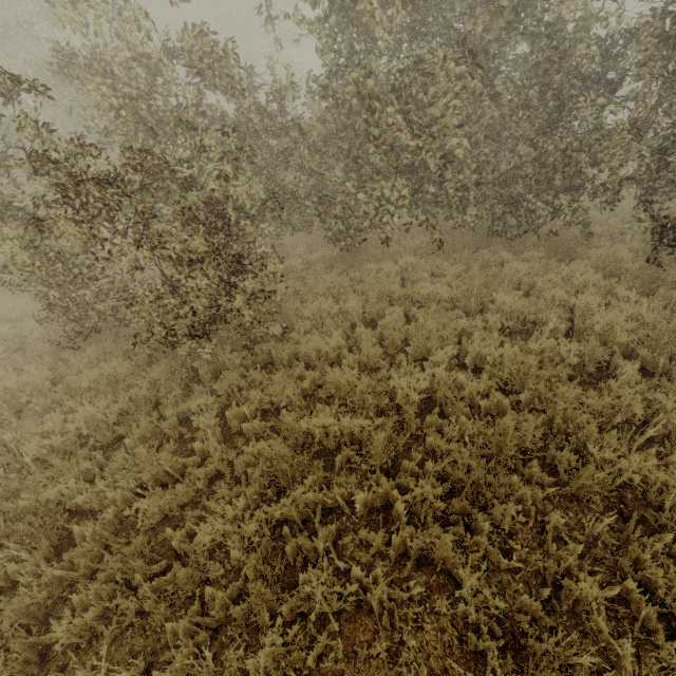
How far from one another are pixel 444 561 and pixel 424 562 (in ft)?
0.76

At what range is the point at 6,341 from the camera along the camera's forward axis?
7555mm

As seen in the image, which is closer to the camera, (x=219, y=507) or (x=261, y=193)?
(x=219, y=507)

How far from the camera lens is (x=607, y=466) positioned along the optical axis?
12.0 feet

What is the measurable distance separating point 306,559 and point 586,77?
30.7ft

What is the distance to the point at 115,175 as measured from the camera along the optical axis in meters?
3.98

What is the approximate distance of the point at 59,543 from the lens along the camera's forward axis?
4020mm

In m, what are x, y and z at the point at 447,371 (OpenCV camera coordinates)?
(1.78, 0.54, 5.51)

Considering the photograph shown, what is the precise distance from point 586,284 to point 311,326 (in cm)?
571

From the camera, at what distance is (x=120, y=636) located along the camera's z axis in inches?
127

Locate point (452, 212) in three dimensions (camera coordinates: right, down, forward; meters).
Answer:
(2.66, -2.91, 7.85)

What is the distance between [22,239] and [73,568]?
4.55 meters

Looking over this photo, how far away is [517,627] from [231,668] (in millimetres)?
2501

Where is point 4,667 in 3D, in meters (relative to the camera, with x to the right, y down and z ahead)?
(-2.90, 2.86, 2.94)

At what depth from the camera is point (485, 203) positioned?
841 centimetres

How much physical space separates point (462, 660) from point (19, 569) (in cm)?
457

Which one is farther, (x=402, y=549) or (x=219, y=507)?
(x=219, y=507)

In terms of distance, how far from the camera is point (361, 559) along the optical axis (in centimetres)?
354

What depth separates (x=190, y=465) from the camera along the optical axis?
446cm

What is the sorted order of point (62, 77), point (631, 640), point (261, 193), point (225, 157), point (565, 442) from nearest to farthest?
point (631, 640) → point (565, 442) → point (225, 157) → point (261, 193) → point (62, 77)

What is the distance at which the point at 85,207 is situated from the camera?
156 inches

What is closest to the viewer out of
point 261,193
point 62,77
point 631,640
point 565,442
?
point 631,640

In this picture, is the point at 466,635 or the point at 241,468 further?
the point at 241,468
